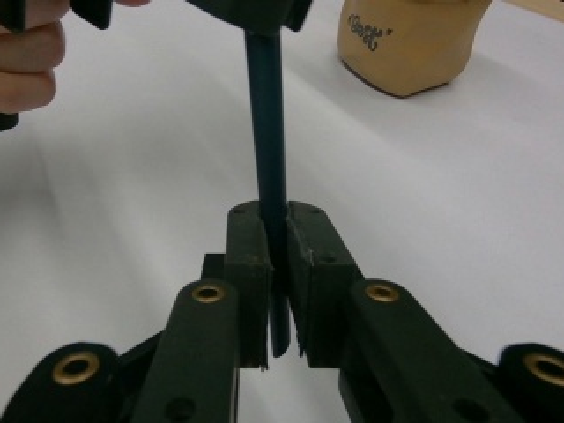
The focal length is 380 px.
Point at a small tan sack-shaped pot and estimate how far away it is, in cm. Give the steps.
Position in the image: (406, 39)
Opposite edges: (339, 48), (471, 48)
Size in the image = 471 - 339 = 132 px
Real size ~ 7.7 cm
Depth = focal length * real size / size in the image = 380 * 7.7 / 132 = 22.2 cm
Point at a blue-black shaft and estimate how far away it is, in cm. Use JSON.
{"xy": [263, 46], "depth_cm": 7.2}
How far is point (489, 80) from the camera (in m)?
0.250
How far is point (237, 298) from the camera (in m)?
0.069
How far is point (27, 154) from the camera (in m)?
0.215
